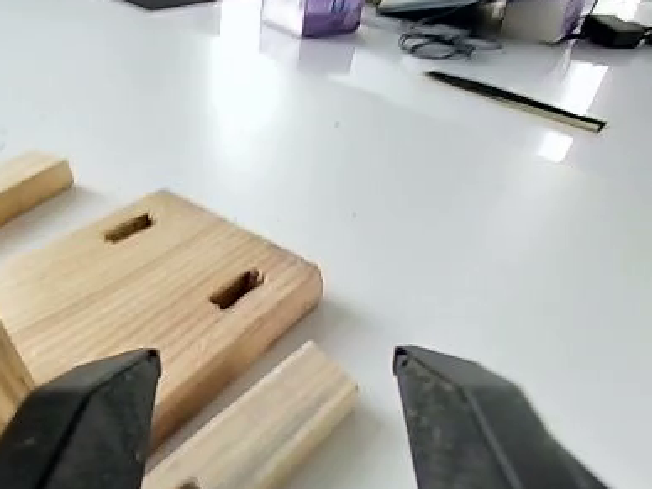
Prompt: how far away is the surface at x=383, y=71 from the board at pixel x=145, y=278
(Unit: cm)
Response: 53.5

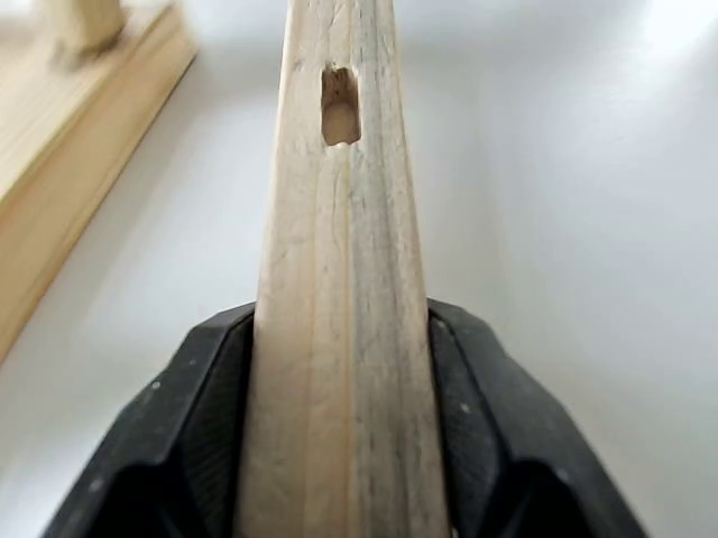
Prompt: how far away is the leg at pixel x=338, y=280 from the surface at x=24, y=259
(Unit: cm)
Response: 11.3

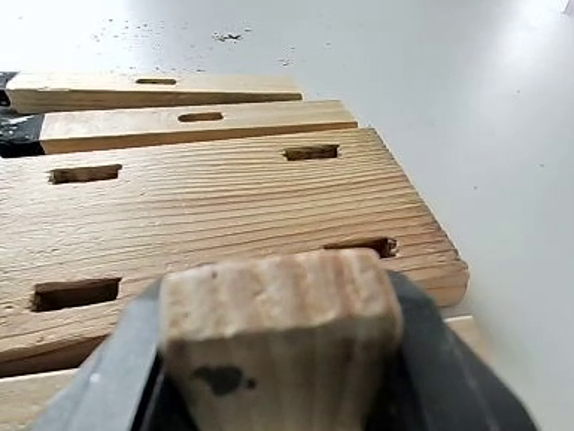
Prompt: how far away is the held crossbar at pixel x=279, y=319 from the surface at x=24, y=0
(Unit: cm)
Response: 56.3

